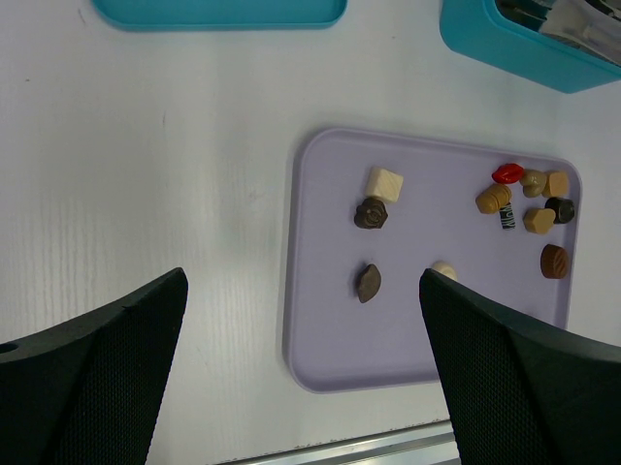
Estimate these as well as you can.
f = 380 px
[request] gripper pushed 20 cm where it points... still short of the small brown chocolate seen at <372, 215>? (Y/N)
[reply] N
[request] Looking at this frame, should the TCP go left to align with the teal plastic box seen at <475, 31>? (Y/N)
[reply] N
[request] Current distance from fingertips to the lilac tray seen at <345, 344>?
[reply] 20.0 cm
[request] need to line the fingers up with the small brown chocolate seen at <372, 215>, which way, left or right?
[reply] right
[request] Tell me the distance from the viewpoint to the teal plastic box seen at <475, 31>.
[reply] 31.0 cm
